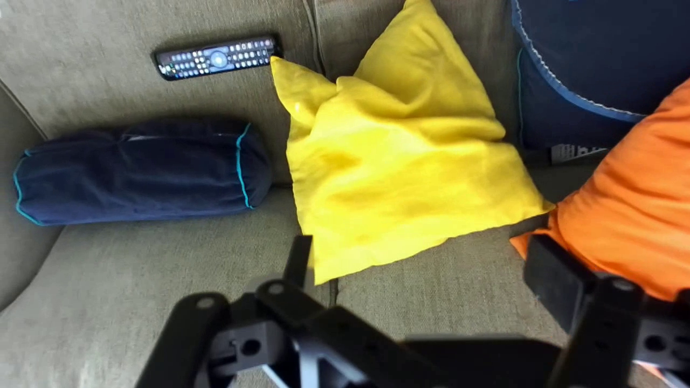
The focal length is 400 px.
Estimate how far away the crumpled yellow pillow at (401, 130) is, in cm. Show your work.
True size: about 32.7 cm
Edges: (289, 166), (490, 102)
Size in pixels = sqrt((490 - 289)^2 + (166 - 102)^2) = 211 px
Depth = focal length * true size / size in pixels = 400 * 32.7 / 211 = 62.0 cm
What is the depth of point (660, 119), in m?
0.469
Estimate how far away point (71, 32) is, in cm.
64.8
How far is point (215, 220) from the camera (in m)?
0.749
